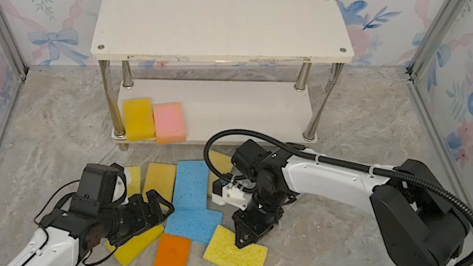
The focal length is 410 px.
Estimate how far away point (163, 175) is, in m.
0.982
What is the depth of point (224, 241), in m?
0.874
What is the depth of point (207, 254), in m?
0.863
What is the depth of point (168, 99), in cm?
107.4
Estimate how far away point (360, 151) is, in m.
1.056
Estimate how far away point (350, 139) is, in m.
1.079
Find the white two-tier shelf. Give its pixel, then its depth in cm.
(262, 56), 77.4 cm
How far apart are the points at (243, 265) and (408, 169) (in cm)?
43.6
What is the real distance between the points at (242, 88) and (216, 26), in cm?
30.9
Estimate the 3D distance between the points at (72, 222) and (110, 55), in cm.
31.5
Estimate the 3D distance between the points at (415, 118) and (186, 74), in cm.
64.5
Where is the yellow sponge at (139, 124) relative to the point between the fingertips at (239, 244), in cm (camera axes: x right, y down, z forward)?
-22.8, -25.4, 10.7
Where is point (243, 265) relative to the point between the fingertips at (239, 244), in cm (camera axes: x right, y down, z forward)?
0.4, 3.3, -2.8
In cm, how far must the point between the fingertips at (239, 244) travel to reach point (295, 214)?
15.7
